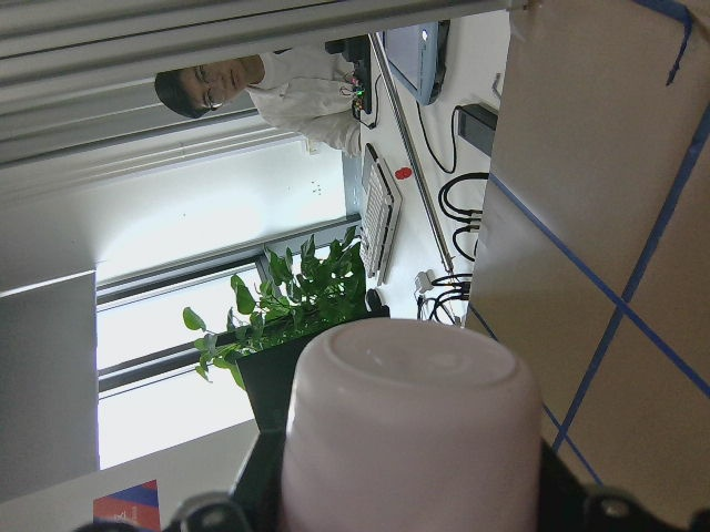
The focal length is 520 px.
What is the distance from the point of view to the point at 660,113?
390 mm

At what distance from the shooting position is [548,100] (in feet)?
1.651

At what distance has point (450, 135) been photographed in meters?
0.875

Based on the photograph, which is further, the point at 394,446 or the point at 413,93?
the point at 413,93

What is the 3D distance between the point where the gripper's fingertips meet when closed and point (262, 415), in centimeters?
101.6

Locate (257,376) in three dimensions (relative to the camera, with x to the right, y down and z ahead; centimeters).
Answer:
(-19.6, 21.7, 101.5)

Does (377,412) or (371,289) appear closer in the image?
(377,412)

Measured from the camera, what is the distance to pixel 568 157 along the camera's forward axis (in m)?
0.501

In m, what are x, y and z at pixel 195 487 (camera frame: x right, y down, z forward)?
(-0.787, 1.079, 2.511)

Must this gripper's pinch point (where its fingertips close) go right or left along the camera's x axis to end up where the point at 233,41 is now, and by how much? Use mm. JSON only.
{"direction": "left", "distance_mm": 110}

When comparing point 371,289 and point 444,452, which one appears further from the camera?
point 371,289

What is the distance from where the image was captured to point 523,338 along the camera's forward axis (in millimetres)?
682

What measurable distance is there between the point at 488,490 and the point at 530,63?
19.62 inches

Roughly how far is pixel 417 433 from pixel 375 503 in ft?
0.054

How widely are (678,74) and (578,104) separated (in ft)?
0.348

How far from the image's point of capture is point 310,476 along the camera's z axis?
4.31 inches

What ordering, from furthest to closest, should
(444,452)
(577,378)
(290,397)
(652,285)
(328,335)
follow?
(290,397), (577,378), (652,285), (328,335), (444,452)

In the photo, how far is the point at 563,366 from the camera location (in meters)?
0.612

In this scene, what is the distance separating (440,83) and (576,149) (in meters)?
0.415

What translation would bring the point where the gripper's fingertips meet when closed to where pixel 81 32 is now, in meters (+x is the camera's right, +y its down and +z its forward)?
(-0.209, -0.224, 0.206)

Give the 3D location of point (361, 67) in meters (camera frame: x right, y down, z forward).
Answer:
(0.008, -0.451, 1.167)

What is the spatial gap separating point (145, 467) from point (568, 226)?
2.660 metres

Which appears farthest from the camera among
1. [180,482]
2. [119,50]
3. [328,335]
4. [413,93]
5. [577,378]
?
[180,482]

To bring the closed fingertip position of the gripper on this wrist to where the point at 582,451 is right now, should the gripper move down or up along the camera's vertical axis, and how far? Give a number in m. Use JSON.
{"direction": "down", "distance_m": 0.167}

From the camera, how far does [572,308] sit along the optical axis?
0.562 m

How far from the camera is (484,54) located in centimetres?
71.5

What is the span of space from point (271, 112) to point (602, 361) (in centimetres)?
132.0
